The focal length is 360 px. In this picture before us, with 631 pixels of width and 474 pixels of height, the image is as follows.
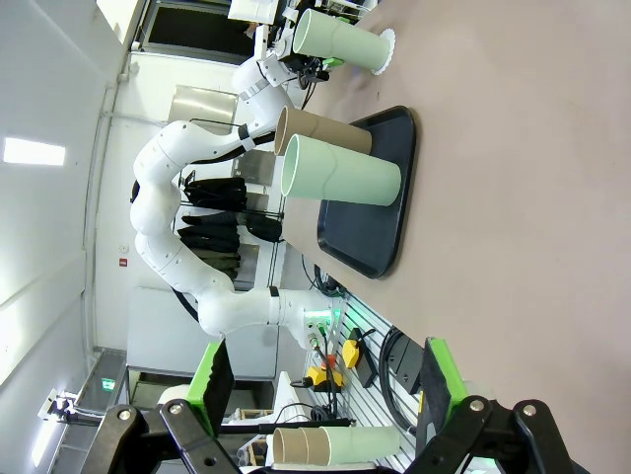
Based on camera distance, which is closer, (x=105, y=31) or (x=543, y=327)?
(x=543, y=327)

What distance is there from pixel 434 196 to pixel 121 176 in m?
4.423

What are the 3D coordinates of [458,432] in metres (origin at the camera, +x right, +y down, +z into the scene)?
(0.038, 0.049, 0.082)

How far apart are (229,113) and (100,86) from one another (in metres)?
1.676

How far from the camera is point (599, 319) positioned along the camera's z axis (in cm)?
20.3

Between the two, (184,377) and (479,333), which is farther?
(184,377)

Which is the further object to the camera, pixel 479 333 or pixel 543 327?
pixel 479 333

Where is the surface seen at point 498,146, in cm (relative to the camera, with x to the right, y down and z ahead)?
(18.6, -10.5, 32.4)

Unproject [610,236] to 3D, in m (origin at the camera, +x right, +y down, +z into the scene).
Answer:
(0.218, -0.009, 0.201)

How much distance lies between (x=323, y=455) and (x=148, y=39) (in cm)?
504.7

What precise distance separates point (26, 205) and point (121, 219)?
1866 millimetres

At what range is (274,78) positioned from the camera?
696mm

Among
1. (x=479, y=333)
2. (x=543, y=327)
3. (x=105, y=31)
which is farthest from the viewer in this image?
(x=105, y=31)

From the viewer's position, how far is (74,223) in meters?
3.255

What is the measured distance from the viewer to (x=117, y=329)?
415.6 cm

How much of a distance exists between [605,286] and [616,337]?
0.127ft

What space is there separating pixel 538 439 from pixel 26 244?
10.477 feet

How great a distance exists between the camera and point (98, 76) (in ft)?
10.285

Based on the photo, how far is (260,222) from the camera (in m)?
4.283

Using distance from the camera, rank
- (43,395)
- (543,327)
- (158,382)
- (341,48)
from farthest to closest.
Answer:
(158,382) > (43,395) > (341,48) > (543,327)

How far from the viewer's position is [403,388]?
2.215ft

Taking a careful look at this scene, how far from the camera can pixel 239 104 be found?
426.0 centimetres

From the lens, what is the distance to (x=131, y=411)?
0.088 m
